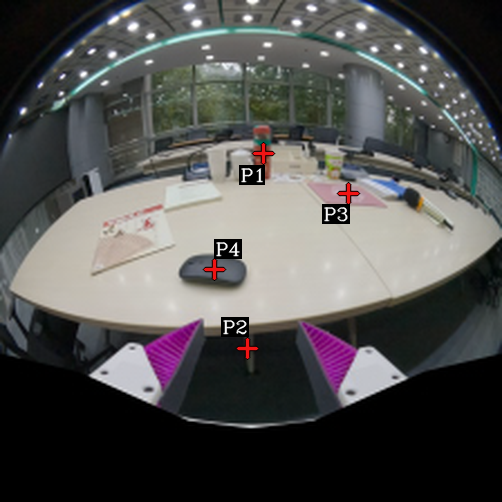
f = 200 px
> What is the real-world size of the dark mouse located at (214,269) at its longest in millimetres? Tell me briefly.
around 107 millimeters
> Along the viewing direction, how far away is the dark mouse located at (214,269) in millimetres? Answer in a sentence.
The depth is 300 millimeters.
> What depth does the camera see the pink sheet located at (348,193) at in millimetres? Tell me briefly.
About 636 millimeters.
